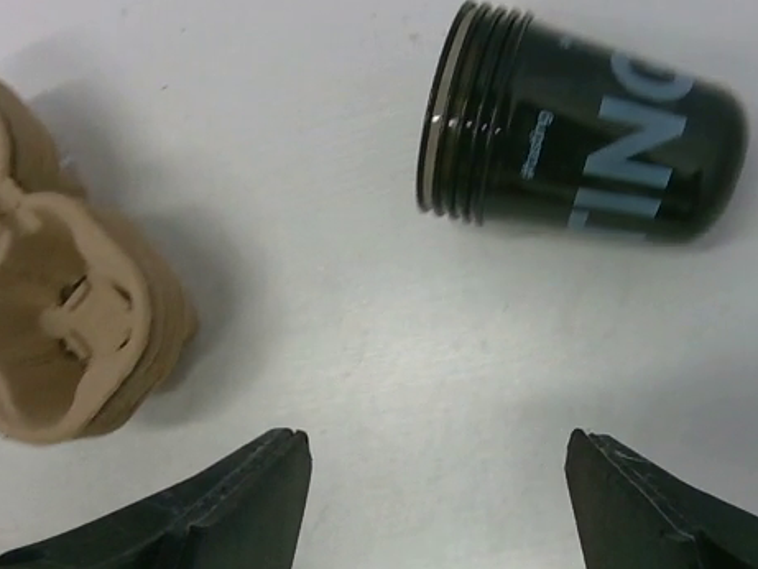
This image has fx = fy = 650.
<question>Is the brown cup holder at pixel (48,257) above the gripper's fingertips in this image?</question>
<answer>yes</answer>
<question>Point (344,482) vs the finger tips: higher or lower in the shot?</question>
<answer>lower</answer>
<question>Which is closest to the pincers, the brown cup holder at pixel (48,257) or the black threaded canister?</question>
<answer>the black threaded canister</answer>
